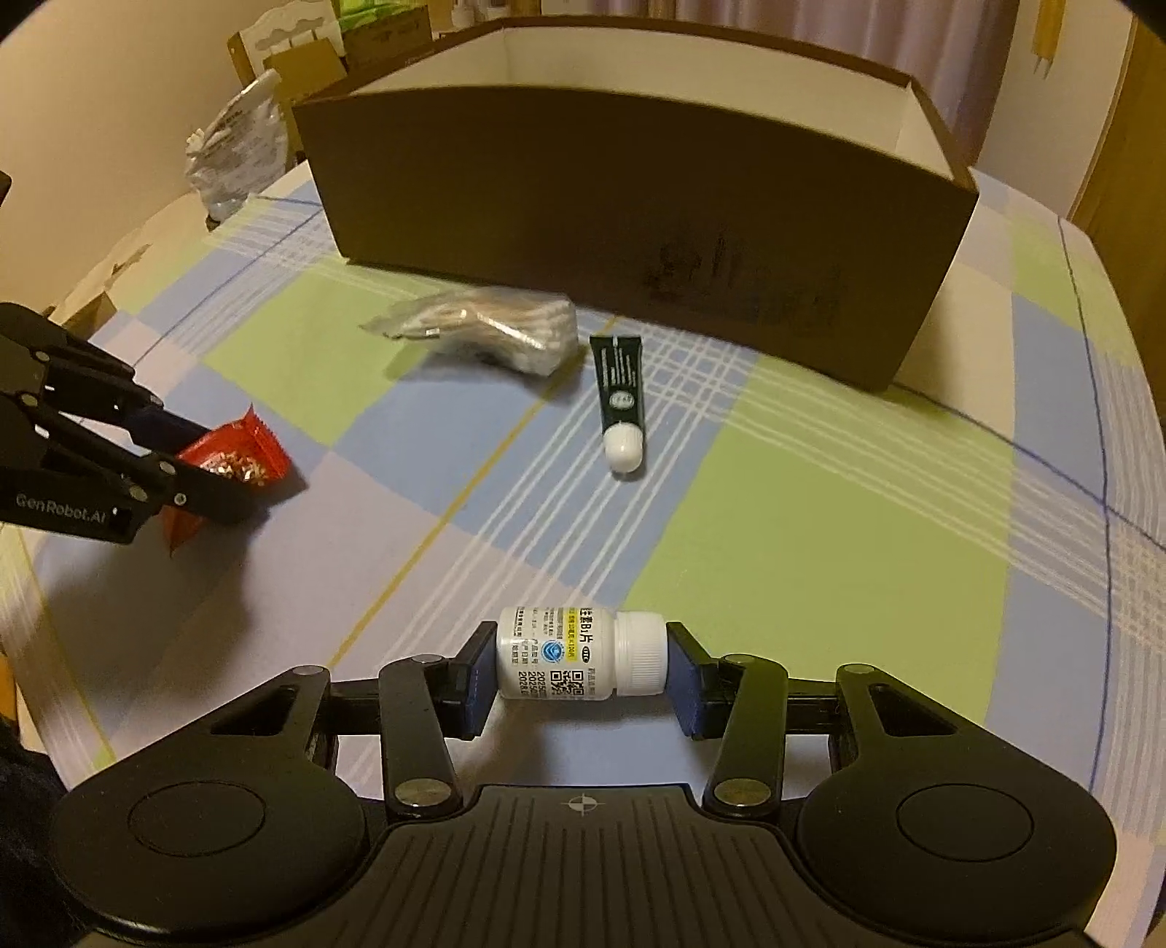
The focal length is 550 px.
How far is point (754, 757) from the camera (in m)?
0.065
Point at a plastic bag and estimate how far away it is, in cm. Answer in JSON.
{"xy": [528, 330], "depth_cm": 22.6}
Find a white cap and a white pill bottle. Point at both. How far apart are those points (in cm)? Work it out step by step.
White cap: pixel (641, 636), depth: about 12.9 cm
White pill bottle: pixel (552, 653), depth: about 12.7 cm
Gap in the image plane: about 2.2 cm
Depth gap = 12.9 - 12.7 = 0.2 cm
Total distance = sqrt(gap in the image plane^2 + depth gap^2) = sqrt(2.2^2 + 0.2^2) = 2.2 cm
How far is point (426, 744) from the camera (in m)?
0.069
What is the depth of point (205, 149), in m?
0.754
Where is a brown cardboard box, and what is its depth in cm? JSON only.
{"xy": [763, 192], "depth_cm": 18.2}
